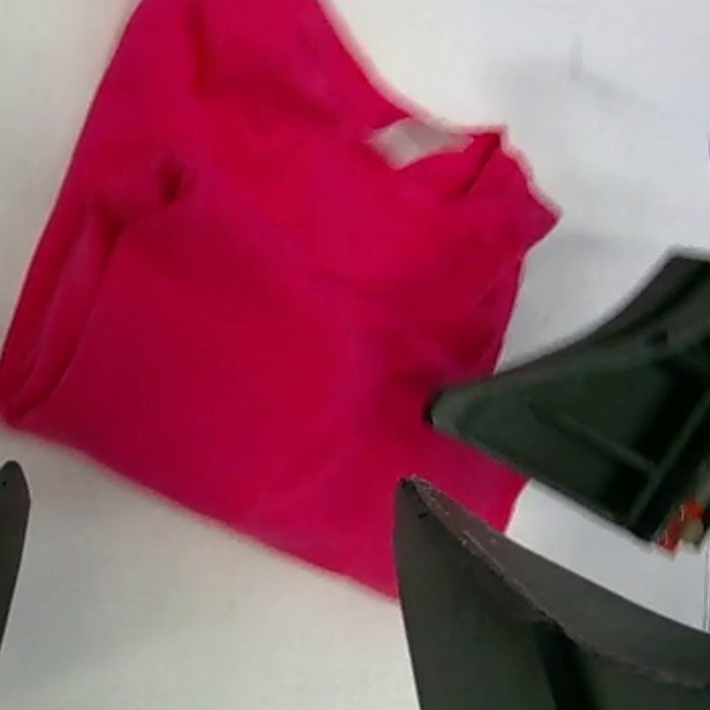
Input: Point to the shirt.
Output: column 263, row 332
